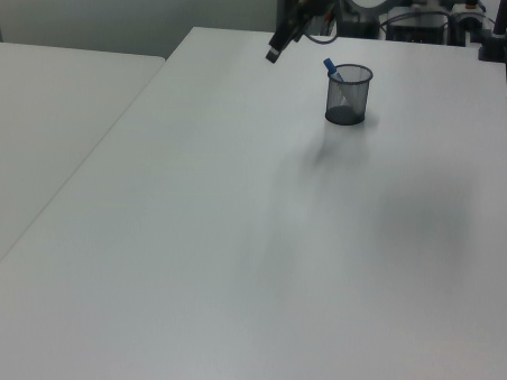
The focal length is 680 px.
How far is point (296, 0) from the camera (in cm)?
119.0
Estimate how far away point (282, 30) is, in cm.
120.7
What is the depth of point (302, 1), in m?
1.182
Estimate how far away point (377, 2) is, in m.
1.009
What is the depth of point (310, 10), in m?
1.187
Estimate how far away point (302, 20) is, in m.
1.215
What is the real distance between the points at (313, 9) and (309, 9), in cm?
0.8
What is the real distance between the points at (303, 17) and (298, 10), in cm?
1.6
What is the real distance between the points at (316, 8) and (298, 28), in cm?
5.5
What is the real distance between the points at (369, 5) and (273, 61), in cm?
27.9
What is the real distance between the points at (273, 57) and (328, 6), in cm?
13.4
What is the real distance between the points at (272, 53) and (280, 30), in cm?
6.2
